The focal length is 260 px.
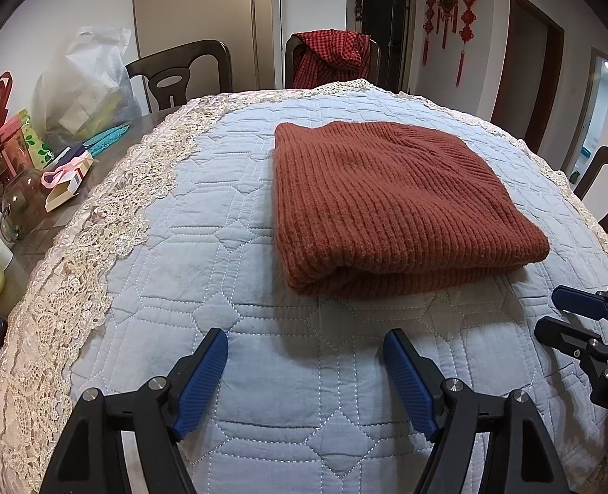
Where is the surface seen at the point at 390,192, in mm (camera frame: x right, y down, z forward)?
(44, -28, 125)

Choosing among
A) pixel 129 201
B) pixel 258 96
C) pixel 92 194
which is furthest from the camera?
pixel 258 96

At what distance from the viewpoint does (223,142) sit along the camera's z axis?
28.3 centimetres

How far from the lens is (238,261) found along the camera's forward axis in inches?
6.01

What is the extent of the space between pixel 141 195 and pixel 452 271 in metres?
0.271

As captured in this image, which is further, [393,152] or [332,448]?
[393,152]

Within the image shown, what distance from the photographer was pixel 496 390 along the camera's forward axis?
3.52 inches

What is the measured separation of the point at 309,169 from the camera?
148mm

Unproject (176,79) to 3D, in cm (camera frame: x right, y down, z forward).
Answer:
(-39.7, -53.2, 60.2)

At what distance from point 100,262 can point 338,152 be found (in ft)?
0.640

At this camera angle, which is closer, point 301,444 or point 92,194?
point 301,444

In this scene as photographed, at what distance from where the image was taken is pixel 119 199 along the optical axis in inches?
8.63

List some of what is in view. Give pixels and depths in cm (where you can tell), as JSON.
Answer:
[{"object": "glass jar", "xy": [22, 206]}, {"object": "white plastic bag", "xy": [84, 86]}, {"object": "folded rust-red ribbed knit sweater", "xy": [391, 211], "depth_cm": 11.6}]

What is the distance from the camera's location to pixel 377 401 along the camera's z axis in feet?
0.312

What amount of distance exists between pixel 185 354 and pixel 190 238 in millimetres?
86

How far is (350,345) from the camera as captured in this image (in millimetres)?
116

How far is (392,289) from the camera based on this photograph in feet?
0.419

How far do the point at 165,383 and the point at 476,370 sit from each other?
14.2 centimetres
